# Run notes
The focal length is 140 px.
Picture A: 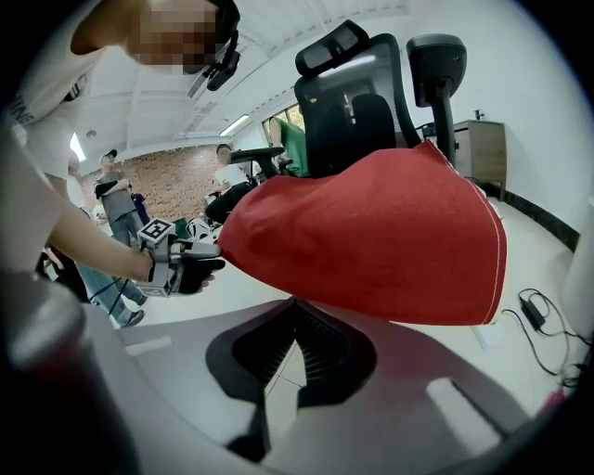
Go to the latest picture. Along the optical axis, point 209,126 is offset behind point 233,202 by one hundred fifty-nine centimetres.
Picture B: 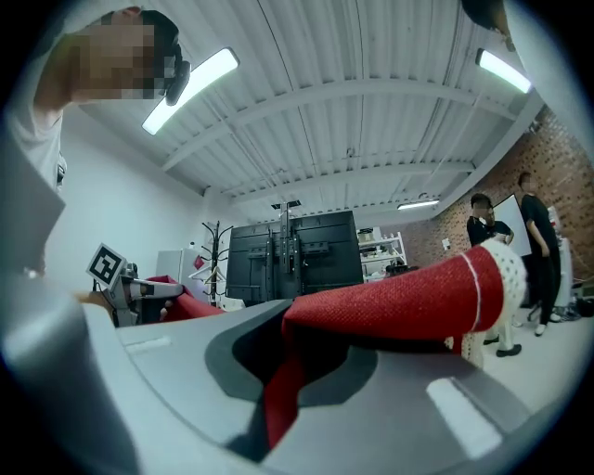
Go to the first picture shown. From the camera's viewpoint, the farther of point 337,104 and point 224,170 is point 224,170.
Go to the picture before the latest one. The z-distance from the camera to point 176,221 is two hundred forty-five centimetres.
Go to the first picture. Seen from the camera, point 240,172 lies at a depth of one hundred sixty centimetres.
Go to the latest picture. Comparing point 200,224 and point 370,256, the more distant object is point 370,256.
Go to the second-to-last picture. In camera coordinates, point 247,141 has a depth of four hundred five centimetres.
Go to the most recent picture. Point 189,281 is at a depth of one hundred thirty-four centimetres.
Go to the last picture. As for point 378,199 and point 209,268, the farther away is point 378,199.
